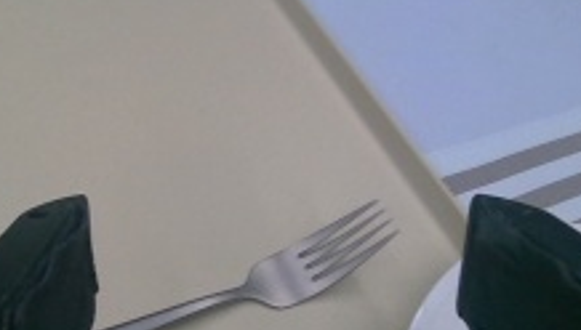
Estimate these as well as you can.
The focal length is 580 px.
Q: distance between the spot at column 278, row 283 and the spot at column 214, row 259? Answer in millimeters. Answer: 28 mm
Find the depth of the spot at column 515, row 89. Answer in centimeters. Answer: 35.7 cm
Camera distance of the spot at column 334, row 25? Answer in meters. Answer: 0.356 m
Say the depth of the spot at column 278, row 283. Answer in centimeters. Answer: 23.8 cm
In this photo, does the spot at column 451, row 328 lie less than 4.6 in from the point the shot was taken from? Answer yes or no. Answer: No
